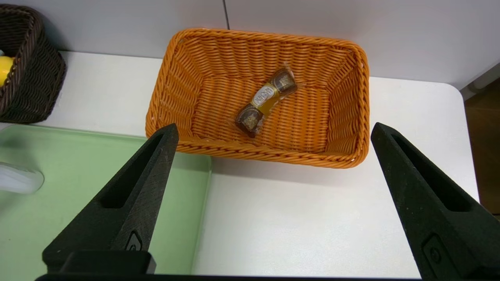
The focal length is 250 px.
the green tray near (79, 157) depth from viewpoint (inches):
16.5
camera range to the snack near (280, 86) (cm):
38.8
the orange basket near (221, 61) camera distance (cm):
42.6
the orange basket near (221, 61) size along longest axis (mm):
295
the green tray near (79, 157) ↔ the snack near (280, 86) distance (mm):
351
